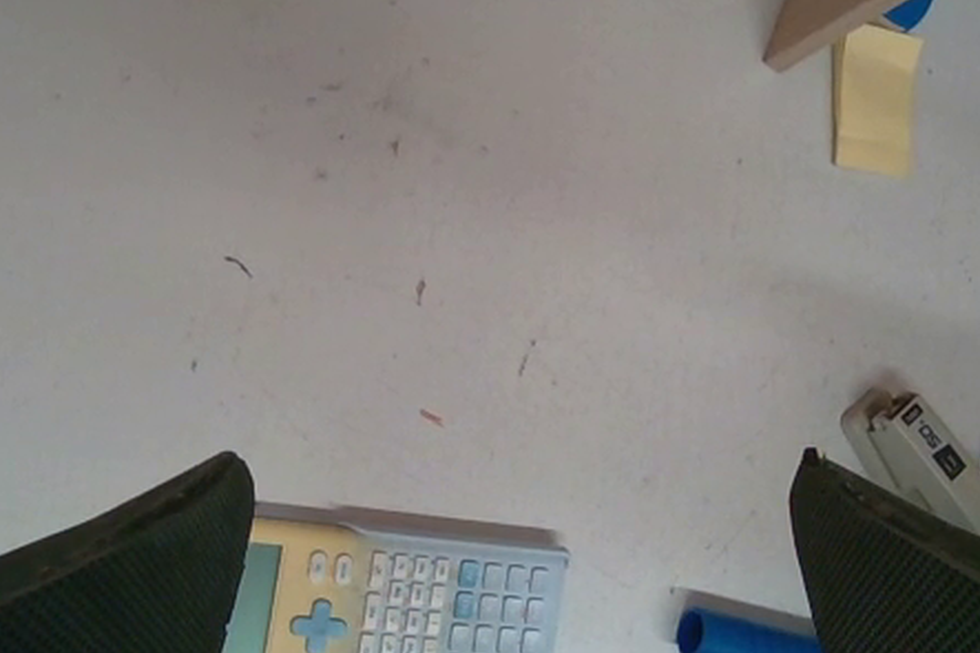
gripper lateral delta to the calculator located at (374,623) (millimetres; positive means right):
-60
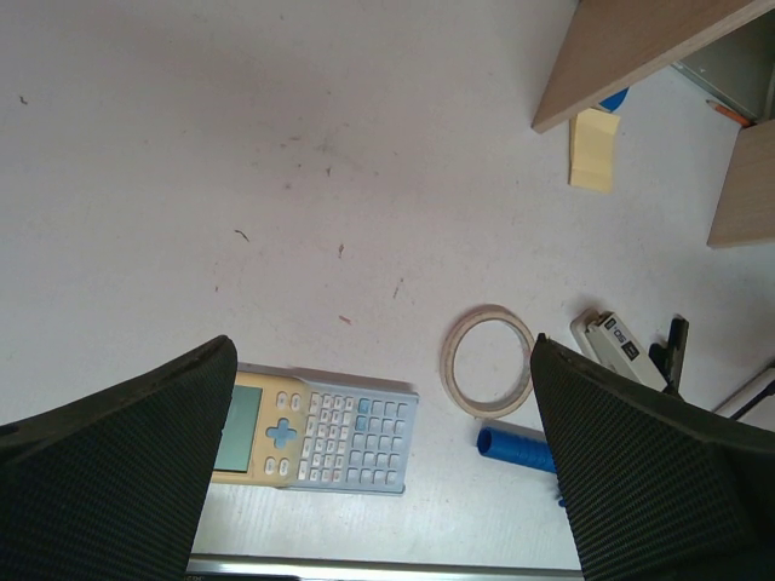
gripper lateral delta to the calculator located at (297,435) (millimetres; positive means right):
-64
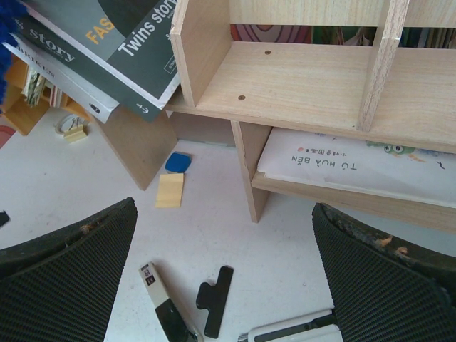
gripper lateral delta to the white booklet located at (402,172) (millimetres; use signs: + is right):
217
